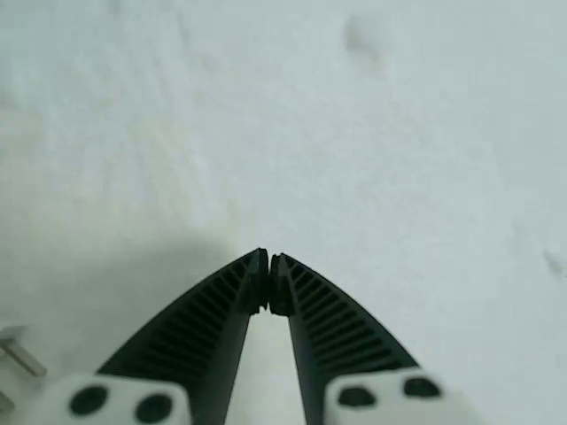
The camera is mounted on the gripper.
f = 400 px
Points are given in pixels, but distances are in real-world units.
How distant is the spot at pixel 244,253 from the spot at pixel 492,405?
0.124m
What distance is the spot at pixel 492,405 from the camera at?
0.170m
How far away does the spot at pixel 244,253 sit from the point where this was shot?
0.151m
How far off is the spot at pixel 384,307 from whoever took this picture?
0.163m
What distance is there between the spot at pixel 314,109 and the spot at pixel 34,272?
0.119m
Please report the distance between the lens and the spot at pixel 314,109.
0.163m
